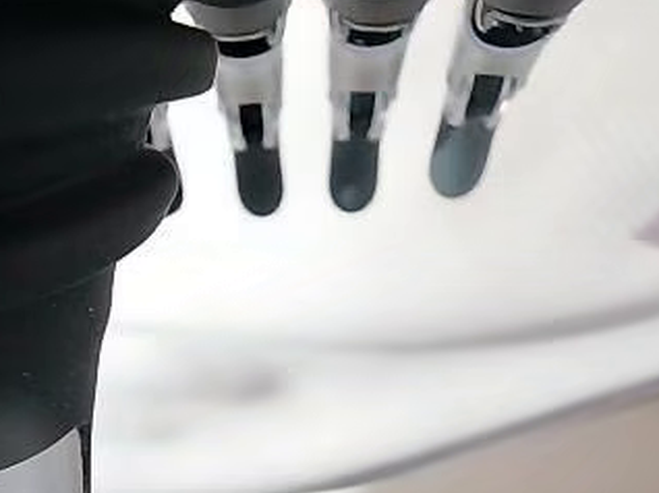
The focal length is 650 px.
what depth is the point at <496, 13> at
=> about 12.3 cm
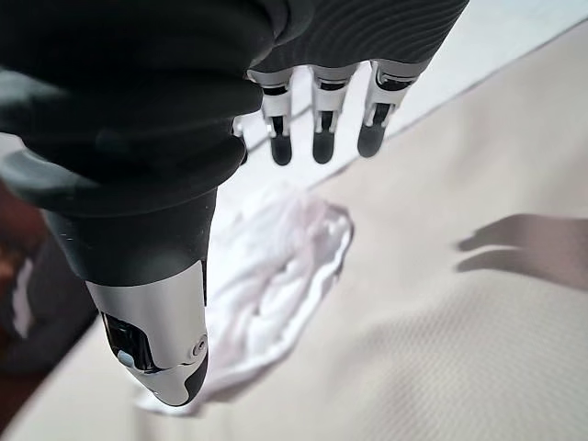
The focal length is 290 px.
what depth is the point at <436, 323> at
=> about 18.9 cm
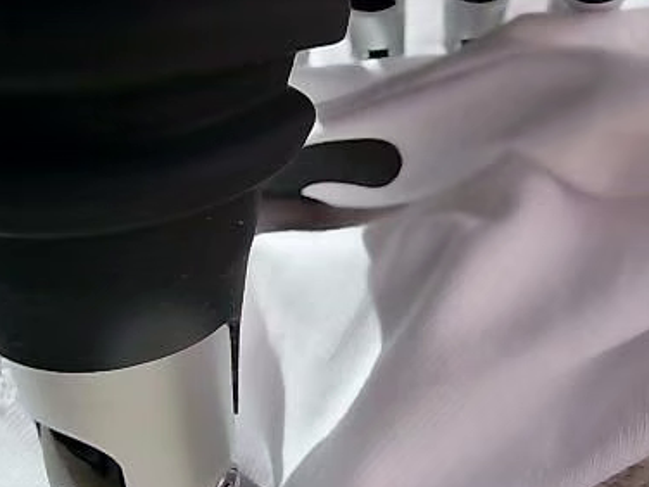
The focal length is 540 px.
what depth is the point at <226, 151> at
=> about 5.9 cm
